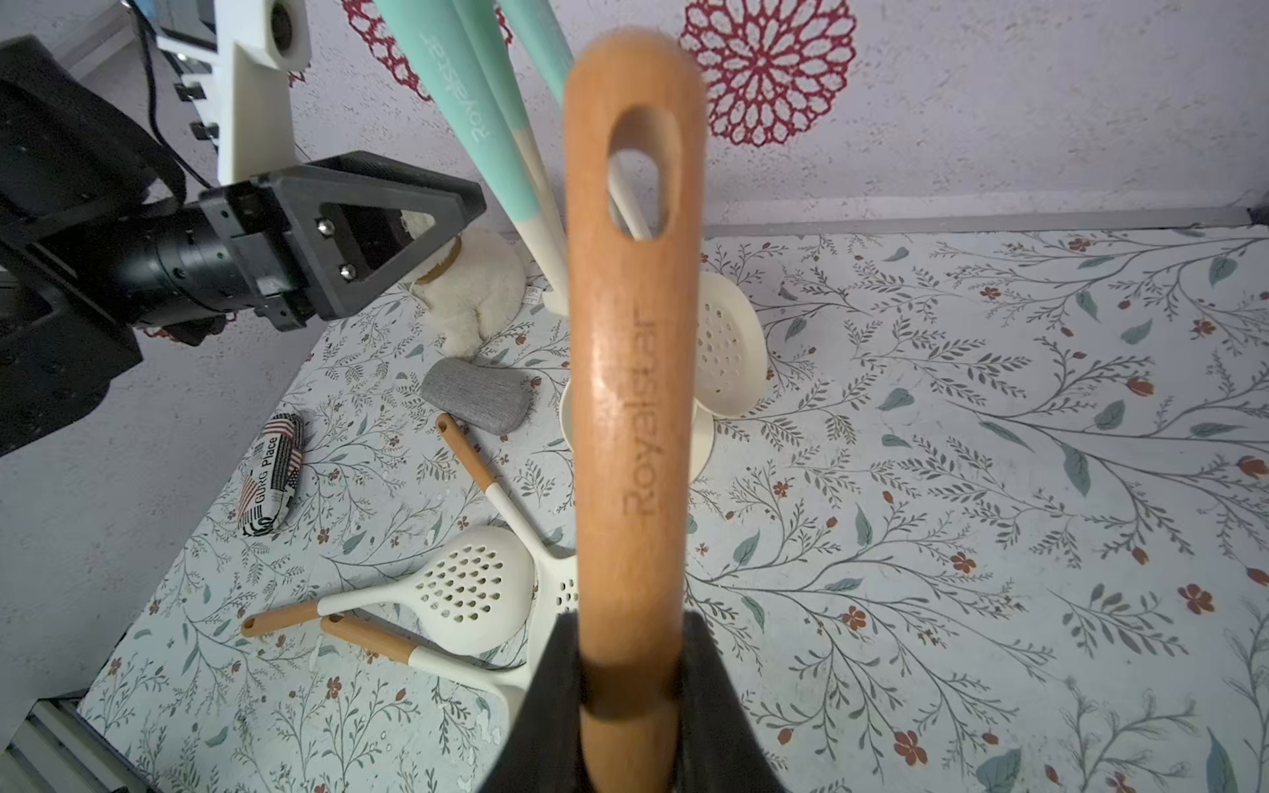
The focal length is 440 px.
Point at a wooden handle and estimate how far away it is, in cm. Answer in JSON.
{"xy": [636, 89], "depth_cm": 5.8}
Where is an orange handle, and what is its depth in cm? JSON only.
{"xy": [350, 629], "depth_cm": 44.6}
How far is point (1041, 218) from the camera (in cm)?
47.0
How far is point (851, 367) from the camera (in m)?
0.439
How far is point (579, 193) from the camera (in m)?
0.063
